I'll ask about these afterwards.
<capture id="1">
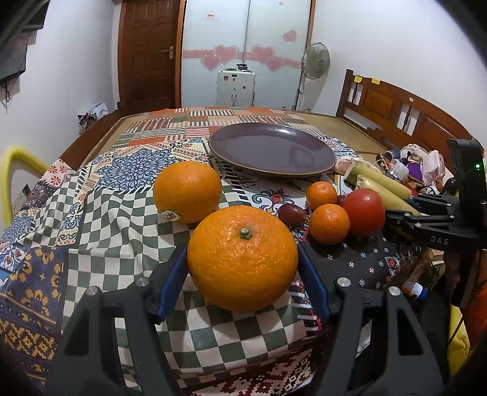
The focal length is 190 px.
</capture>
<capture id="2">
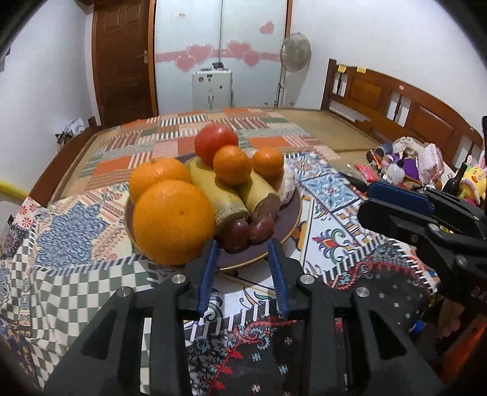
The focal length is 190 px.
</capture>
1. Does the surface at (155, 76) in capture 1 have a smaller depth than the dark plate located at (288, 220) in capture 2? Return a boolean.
False
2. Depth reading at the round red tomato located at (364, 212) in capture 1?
Approximately 14.3 cm
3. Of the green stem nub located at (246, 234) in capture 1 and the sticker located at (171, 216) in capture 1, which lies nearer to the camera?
The green stem nub
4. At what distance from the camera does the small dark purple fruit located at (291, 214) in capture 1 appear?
Approximately 17.0 cm
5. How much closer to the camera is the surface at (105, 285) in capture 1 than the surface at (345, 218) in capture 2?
10.5 cm
